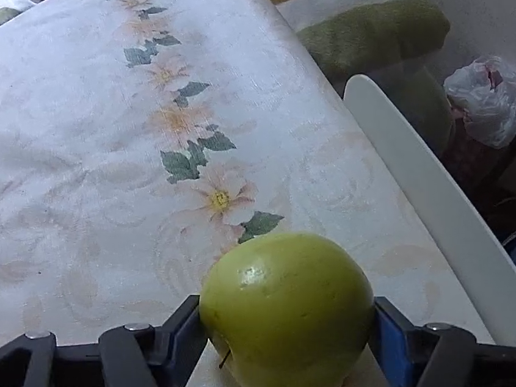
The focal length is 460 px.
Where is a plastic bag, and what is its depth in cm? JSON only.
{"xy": [486, 97], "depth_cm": 64.1}
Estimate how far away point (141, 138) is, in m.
0.223
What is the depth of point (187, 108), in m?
0.237
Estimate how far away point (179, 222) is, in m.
0.196
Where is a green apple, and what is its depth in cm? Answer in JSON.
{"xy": [286, 311], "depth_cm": 11.2}
